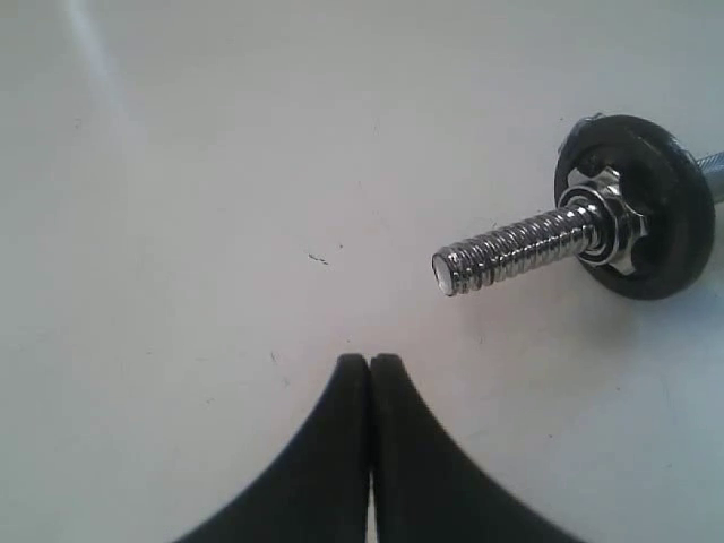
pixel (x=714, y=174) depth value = 27 cm
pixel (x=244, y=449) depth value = 25 cm
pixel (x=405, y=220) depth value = 35 cm
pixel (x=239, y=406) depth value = 26 cm
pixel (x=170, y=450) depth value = 25 cm
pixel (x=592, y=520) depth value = 22 cm
